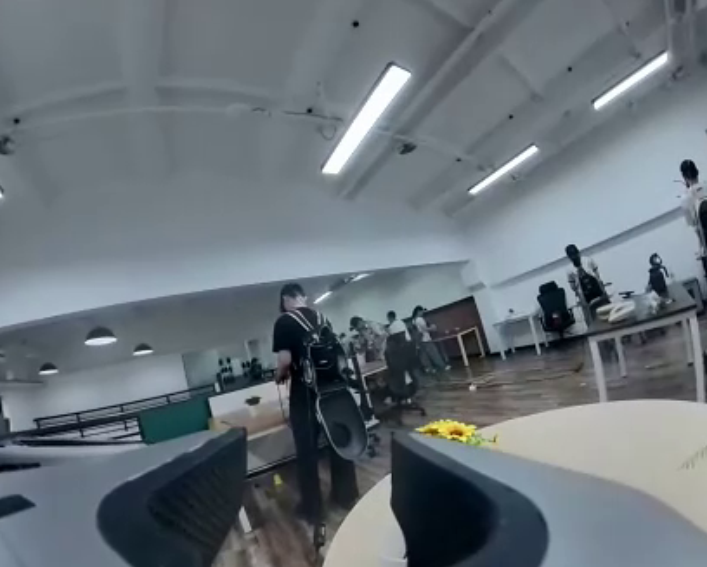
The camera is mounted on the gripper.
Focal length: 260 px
| point [146, 228] z-depth (cm) | 236 |
| Euclidean distance point [272, 149] to the backpack located at [319, 349] (cm) | 248 |
| distance camera to the backpack located at [319, 349] (cm) | 159 |
| point [461, 75]/point [272, 149] closer to camera | point [461, 75] |
